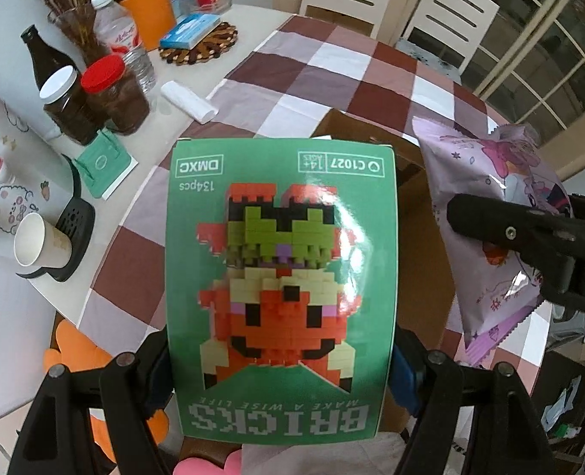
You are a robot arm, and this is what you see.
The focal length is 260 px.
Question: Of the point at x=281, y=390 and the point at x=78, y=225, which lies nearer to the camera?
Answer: point at x=281, y=390

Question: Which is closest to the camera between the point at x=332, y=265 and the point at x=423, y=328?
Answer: point at x=332, y=265

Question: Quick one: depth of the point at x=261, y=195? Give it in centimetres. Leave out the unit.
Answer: 7.8

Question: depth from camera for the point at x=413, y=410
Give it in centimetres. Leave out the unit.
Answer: 6.3

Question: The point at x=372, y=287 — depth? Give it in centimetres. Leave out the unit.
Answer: 7.9

